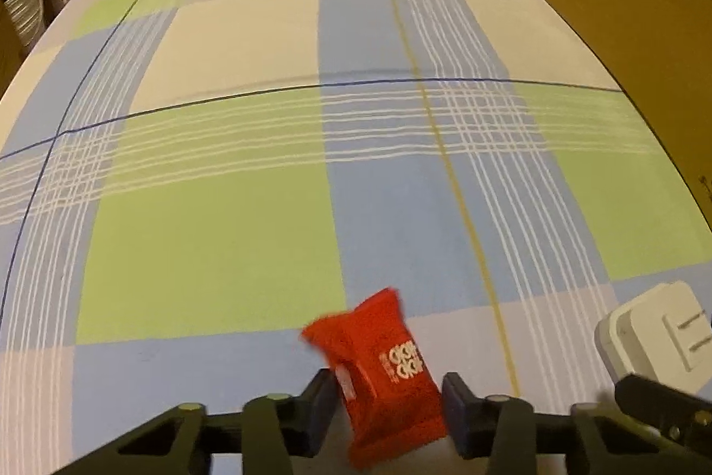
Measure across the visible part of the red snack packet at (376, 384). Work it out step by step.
Actual size ~ 6.0 cm
Edges: (346, 312), (405, 452)
Size in the image = sqrt((405 - 346)**2 + (452 - 312)**2) = 152 px
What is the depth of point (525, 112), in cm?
25.9
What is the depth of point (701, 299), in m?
0.207
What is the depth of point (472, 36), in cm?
29.6
